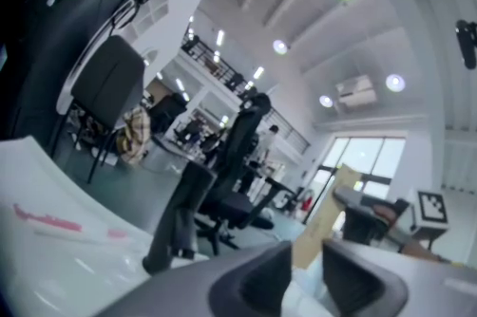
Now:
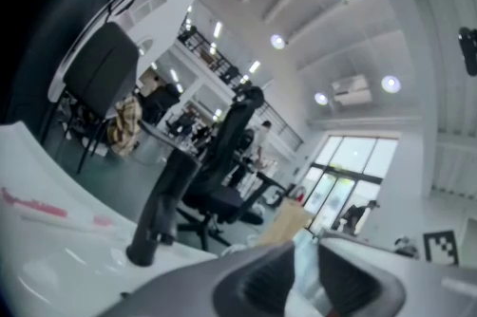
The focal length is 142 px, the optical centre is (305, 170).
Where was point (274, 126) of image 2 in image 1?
[280, 131]
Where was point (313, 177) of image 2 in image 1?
[321, 180]
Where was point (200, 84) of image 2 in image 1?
[205, 92]
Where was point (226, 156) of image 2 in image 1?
[236, 163]
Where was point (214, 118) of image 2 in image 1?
[221, 124]
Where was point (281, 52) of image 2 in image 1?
[284, 57]
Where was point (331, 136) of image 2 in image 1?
[337, 138]
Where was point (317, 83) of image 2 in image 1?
[322, 85]
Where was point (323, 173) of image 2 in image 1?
[331, 175]
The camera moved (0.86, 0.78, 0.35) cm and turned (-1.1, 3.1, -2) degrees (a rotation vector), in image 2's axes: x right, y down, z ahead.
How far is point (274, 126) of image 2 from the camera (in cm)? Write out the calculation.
In image 1: (280, 131)
Lens distortion: small
Without the rotation = (280, 131) rotated by (1.1, -3.1, 2) degrees = (273, 127)
Shift in x = 273 − 274 = -1 px, too small to triangulate
Depth ≈ 601.4 cm
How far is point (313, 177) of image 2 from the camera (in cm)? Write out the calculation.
In image 1: (321, 180)
Lens distortion: small
Without the rotation = (321, 180) rotated by (1.1, -3.1, 2) degrees = (313, 178)
Shift in y = 178 − 177 = 1 px, too small to triangulate
Depth ≈ 571.8 cm
